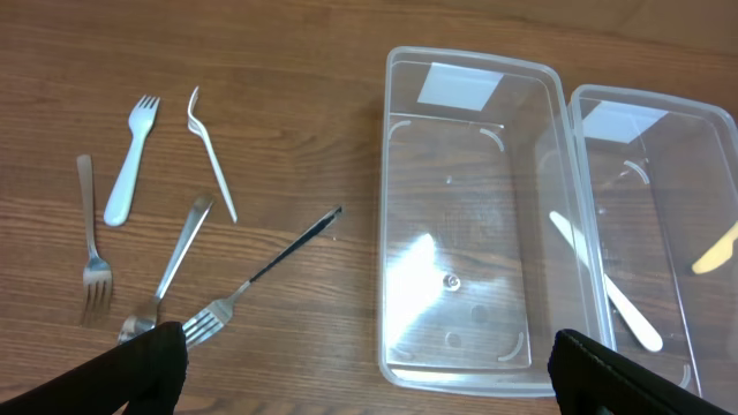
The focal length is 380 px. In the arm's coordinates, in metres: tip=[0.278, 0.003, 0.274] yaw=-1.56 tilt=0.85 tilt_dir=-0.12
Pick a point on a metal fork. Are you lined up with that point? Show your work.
Metal fork: pixel (97, 271)
Going straight down, the gripper lands at: (326, 354)
Error right in the image ≈ -0.220 m
Error up in the image ≈ 0.072 m
Image right, in the arm's axes = (cos(yaw), sin(yaw)) = (cos(-1.56), sin(-1.56)) = (0.011, -1.000)
Image up, in the arm's axes = (-sin(yaw), cos(yaw)) = (1.000, 0.011)
Move = error right × image right + error up × image up = -0.220 × (0.011, -1.000) + 0.072 × (1.000, 0.011) = (0.070, 0.221) m
Goal = tip + move = (0.278, 0.003) + (0.070, 0.221) = (0.348, 0.224) m
Length of the move = √(0.070² + 0.221²) = 0.232 m
Lined up (within 0.02 m)? 0.232 ≥ 0.02, so no
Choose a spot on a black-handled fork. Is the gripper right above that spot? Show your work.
Black-handled fork: pixel (302, 240)
Going straight down, the gripper lands at: (326, 354)
Error right in the image ≈ -0.030 m
Error up in the image ≈ 0.112 m
Image right, in the arm's axes = (cos(yaw), sin(yaw)) = (cos(-1.56), sin(-1.56)) = (0.011, -1.000)
Image up, in the arm's axes = (-sin(yaw), cos(yaw)) = (1.000, 0.011)
Move = error right × image right + error up × image up = -0.030 × (0.011, -1.000) + 0.112 × (1.000, 0.011) = (0.112, 0.031) m
Goal = tip + move = (0.278, 0.003) + (0.112, 0.031) = (0.390, 0.034) m
Length of the move = √(0.112² + 0.031²) = 0.116 m
Lined up (within 0.02 m)? 0.116 ≥ 0.02, so no
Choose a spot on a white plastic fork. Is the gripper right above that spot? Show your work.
White plastic fork: pixel (130, 160)
Going straight down, the gripper lands at: (326, 354)
Error right in the image ≈ -0.217 m
Error up in the image ≈ 0.191 m
Image right, in the arm's axes = (cos(yaw), sin(yaw)) = (cos(-1.56), sin(-1.56)) = (0.011, -1.000)
Image up, in the arm's axes = (-sin(yaw), cos(yaw)) = (1.000, 0.011)
Move = error right × image right + error up × image up = -0.217 × (0.011, -1.000) + 0.191 × (1.000, 0.011) = (0.189, 0.219) m
Goal = tip + move = (0.278, 0.003) + (0.189, 0.219) = (0.467, 0.222) m
Length of the move = √(0.189² + 0.219²) = 0.289 m
Lined up (within 0.02 m)? 0.289 ≥ 0.02, so no
